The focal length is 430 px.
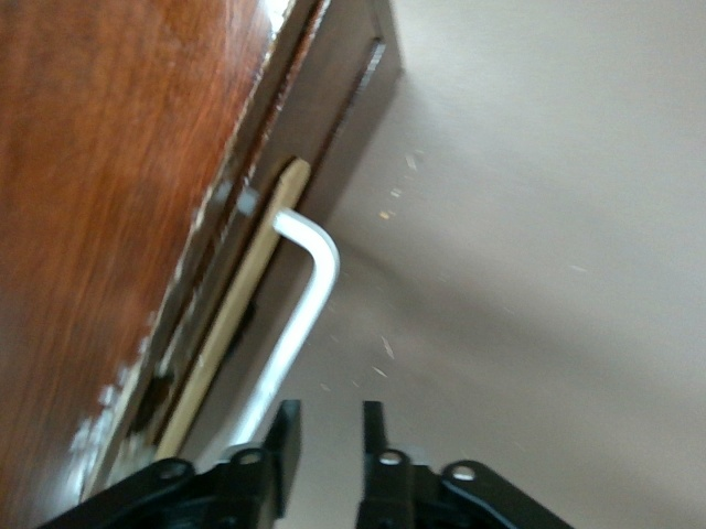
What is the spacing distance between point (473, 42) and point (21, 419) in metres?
0.303

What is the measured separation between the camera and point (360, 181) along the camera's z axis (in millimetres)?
307

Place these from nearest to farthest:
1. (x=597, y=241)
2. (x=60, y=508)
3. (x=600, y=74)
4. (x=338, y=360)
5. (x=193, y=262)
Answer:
(x=193, y=262) → (x=60, y=508) → (x=600, y=74) → (x=597, y=241) → (x=338, y=360)

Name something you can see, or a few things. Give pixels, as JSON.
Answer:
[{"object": "white bar handle", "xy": [303, 298]}]

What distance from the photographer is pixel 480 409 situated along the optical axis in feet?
1.112

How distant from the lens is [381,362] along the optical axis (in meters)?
0.340

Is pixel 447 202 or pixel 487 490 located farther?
pixel 447 202

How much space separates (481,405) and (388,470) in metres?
0.249

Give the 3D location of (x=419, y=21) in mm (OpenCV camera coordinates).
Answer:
(41, -162, 278)

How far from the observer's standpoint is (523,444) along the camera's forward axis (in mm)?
341

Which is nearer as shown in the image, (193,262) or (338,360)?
(193,262)

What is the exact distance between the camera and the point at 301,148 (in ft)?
0.512

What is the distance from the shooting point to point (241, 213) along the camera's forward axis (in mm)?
130

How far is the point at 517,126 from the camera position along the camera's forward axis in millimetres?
285

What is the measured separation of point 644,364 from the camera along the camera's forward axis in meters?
0.312

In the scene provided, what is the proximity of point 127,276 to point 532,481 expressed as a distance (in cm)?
35.5

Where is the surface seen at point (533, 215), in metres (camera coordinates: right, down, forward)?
(0.124, -0.038, 0.298)

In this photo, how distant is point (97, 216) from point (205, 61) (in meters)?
0.051
